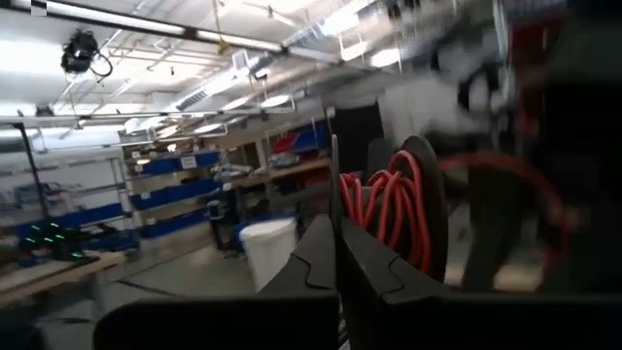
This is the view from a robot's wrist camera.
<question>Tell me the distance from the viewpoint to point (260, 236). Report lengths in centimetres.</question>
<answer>242.9</answer>
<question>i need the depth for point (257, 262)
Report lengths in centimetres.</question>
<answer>251.6</answer>
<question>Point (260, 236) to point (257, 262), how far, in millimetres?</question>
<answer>247</answer>
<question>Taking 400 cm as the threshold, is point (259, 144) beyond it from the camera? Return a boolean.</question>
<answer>True</answer>
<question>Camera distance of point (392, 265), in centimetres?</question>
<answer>6.9</answer>
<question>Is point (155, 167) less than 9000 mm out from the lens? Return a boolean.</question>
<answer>True</answer>
